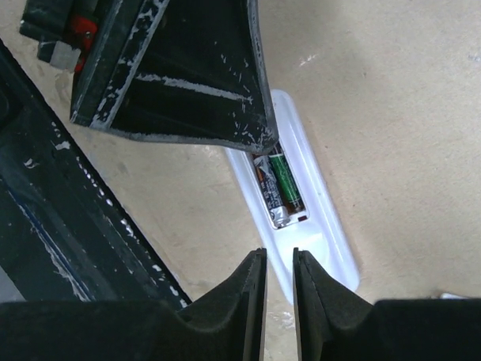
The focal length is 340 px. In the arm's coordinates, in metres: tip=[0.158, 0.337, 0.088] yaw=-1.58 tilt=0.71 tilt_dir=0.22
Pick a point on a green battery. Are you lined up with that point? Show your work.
Green battery: at (284, 180)
Going straight down, the gripper lands at: (299, 222)
Error right in the image ≈ -0.009 m
Error up in the image ≈ 0.025 m
Image right, in the arm's axes = (cos(yaw), sin(yaw)) = (cos(-1.58), sin(-1.58)) = (-0.009, -1.000)
Image up, in the arm's axes = (-sin(yaw), cos(yaw)) = (1.000, -0.009)
Move = error right × image right + error up × image up = -0.009 × (-0.009, -1.000) + 0.025 × (1.000, -0.009) = (0.025, 0.009) m
New position = tip + move = (0.158, 0.337) + (0.025, 0.009) = (0.183, 0.346) m
Distance to move = √(0.025² + 0.009²) = 0.027 m
Lined up (within 0.02 m)? 0.027 ≥ 0.02, so no
